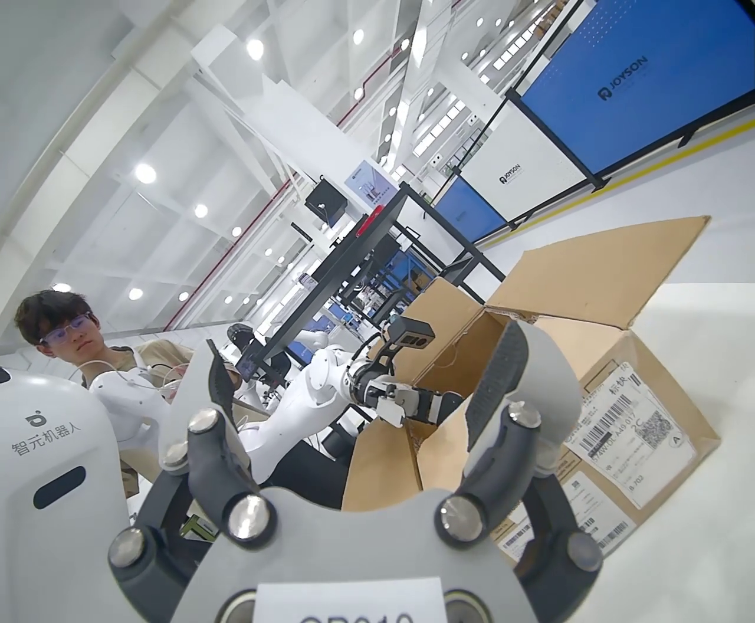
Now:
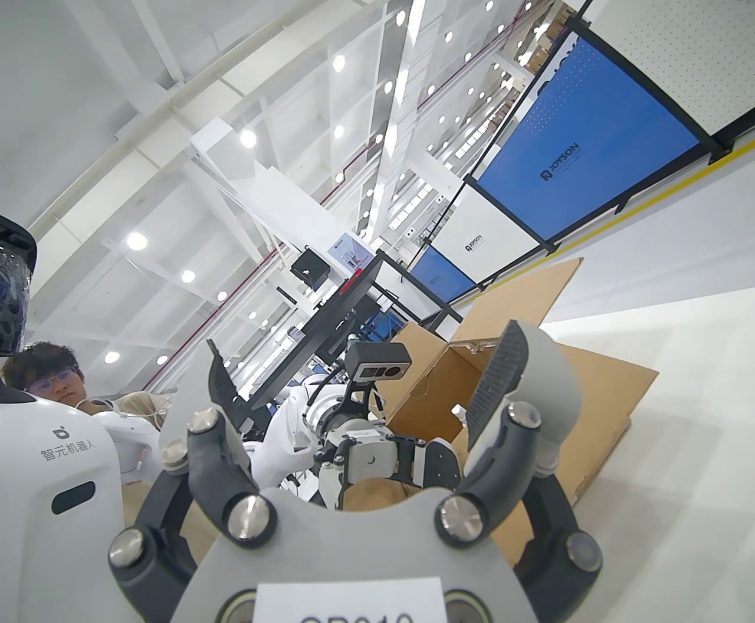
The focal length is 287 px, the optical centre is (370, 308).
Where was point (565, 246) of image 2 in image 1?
[615, 182]
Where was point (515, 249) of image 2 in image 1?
[557, 183]
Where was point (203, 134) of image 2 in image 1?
[204, 46]
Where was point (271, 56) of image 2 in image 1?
out of view
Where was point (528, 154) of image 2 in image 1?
[586, 65]
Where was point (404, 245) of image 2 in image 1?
[429, 174]
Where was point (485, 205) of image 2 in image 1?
[528, 127]
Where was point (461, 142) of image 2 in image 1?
[501, 50]
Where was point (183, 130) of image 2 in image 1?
[182, 42]
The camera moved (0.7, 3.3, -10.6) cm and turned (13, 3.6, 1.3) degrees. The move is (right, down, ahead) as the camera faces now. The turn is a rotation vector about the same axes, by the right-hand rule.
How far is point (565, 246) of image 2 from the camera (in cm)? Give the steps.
Match in image 1: (615, 182)
Lens distortion: too large to triangulate
Depth by eye ≈ 266.4 cm
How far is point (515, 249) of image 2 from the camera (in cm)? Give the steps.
Match in image 1: (557, 183)
Lens distortion: too large to triangulate
Depth by eye ≈ 320.2 cm
